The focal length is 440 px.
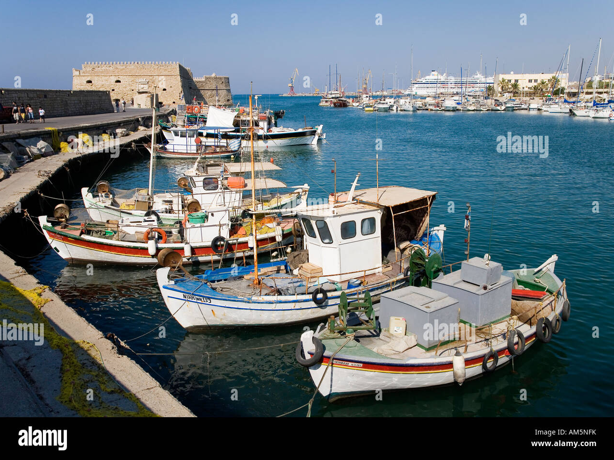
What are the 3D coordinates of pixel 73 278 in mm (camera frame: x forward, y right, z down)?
(17958, -9428, 1957)

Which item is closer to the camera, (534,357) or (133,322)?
(534,357)

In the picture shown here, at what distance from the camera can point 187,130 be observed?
45162 millimetres

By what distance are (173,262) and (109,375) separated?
9.35 meters

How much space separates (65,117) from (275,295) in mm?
45633

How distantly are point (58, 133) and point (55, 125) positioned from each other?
463 centimetres

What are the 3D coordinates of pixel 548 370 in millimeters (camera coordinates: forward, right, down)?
(11614, 6314, 3673)

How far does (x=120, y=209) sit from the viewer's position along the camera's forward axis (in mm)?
21332

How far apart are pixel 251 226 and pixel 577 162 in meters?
35.3

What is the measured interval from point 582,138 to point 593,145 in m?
7.28

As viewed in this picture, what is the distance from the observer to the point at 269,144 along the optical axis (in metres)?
55.7

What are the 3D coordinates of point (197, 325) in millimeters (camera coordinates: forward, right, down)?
(13463, -3330, 2898)

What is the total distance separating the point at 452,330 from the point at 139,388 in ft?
22.8

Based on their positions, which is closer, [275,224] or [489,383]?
[489,383]

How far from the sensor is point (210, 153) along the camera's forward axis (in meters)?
44.9

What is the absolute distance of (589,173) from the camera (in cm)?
3605

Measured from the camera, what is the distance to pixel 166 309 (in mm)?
15370

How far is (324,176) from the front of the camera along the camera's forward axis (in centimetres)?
3859

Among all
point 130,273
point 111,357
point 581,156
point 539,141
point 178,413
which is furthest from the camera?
point 539,141

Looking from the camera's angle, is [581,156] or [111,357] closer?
[111,357]

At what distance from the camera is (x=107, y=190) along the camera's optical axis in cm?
2271

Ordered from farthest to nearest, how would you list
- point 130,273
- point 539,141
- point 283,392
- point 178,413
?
point 539,141
point 130,273
point 283,392
point 178,413

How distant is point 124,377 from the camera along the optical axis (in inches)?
330
